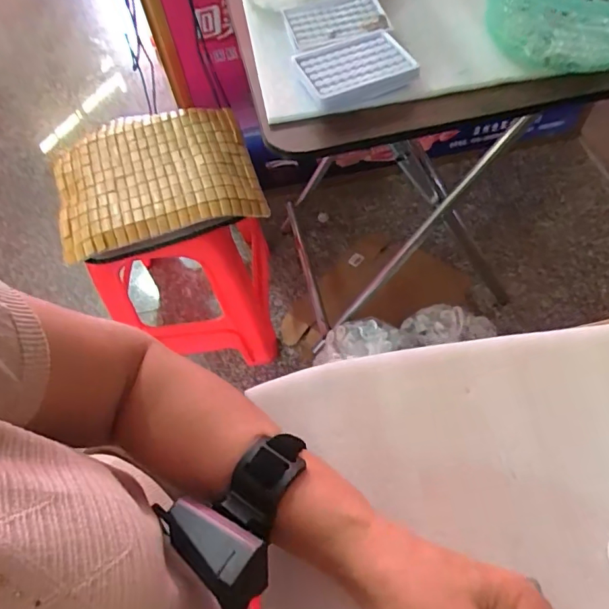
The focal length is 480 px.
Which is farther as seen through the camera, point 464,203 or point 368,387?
point 464,203

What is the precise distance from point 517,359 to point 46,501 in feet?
1.02

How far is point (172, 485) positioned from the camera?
0.32 m

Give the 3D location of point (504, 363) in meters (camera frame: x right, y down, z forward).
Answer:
(0.148, 0.044, 0.353)

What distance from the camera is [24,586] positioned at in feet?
0.63

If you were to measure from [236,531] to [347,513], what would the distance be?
0.213 feet

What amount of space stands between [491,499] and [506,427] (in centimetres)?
5.0

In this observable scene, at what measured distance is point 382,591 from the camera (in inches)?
9.71

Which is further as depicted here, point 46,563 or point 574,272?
point 574,272

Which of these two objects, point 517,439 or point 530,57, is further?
point 530,57

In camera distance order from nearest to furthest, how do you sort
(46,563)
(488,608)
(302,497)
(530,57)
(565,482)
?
1. (46,563)
2. (488,608)
3. (302,497)
4. (565,482)
5. (530,57)

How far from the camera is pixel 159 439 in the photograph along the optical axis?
0.32m

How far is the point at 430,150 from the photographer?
4.713ft

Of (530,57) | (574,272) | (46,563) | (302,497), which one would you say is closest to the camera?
(46,563)

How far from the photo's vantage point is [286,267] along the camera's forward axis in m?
1.45

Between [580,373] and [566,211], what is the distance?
4.064 ft

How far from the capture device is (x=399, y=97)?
23.35 inches

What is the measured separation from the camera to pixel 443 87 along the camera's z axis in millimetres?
592

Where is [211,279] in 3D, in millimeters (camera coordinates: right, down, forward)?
(-187, -51, 961)

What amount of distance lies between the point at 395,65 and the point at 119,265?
0.58 meters

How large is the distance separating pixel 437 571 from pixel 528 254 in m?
1.25

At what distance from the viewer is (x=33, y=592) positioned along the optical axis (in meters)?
0.19

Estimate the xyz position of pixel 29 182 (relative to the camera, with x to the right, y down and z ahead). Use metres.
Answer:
(-0.922, -0.407, 1.603)
